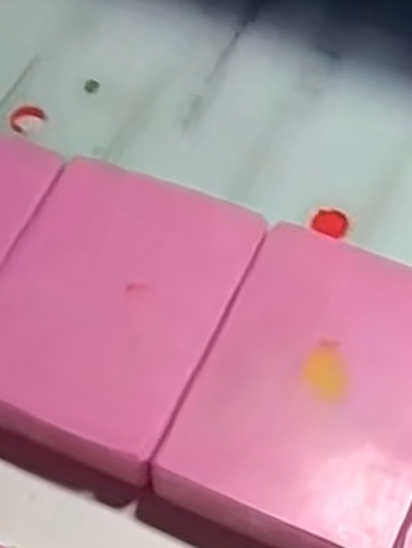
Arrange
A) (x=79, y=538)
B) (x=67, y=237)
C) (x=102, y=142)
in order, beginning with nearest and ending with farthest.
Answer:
(x=79, y=538) → (x=67, y=237) → (x=102, y=142)

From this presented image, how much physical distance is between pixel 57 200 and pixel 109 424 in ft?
0.22

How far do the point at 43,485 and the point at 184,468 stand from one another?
0.04m

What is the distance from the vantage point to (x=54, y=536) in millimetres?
239

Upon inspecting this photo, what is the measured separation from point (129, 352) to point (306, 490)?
55 millimetres

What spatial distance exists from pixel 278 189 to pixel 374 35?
68mm

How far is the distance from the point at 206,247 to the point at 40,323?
0.155 feet

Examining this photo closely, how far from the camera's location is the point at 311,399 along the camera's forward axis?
9.52 inches

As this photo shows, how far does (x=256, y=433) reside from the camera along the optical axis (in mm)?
238

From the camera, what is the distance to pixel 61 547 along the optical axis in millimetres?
238

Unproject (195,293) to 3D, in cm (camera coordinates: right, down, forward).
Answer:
(-0.3, 0.5, 25.5)

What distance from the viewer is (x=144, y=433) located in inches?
9.26

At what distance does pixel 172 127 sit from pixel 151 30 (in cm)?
4.0

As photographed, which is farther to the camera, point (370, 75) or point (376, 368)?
point (370, 75)

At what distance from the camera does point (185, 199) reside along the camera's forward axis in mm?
274

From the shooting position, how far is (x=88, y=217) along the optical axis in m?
0.27

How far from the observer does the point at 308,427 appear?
239 mm

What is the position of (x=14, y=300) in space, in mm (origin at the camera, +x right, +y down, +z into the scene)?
(-49, 7, 255)

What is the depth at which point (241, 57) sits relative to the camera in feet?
1.05

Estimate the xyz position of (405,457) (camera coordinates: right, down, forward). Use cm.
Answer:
(4.6, 4.2, 23.3)

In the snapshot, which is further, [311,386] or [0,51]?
[0,51]

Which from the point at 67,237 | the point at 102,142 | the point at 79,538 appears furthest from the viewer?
the point at 102,142

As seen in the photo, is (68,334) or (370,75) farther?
(370,75)
